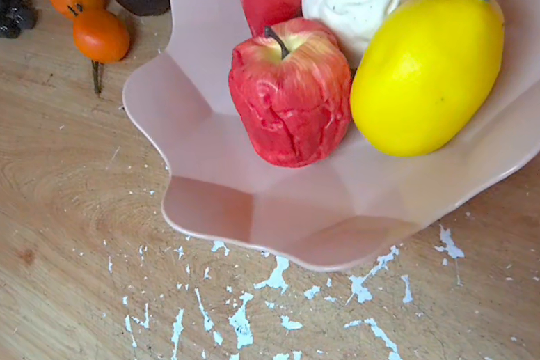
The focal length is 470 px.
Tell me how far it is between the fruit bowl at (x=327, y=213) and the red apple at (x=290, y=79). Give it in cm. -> 7.1
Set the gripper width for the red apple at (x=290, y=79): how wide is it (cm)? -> 6.4
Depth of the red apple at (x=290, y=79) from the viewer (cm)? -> 24.1
